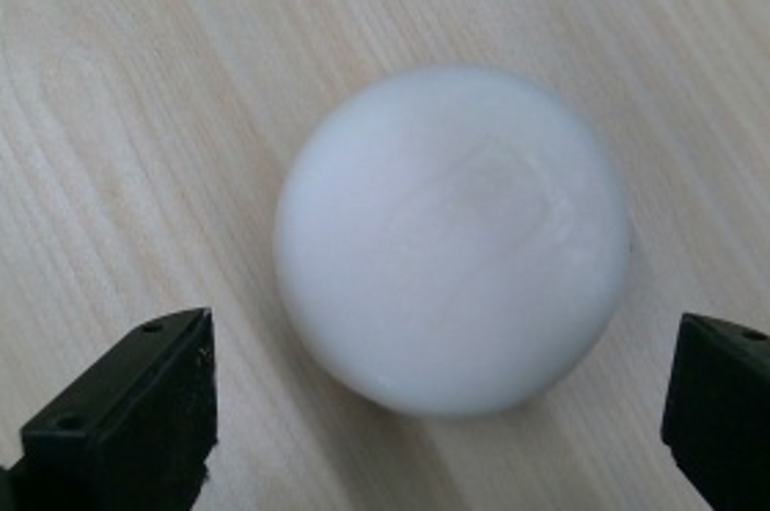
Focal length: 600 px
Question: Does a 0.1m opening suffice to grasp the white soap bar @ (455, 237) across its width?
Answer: Yes.

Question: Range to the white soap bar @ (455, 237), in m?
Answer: 0.104

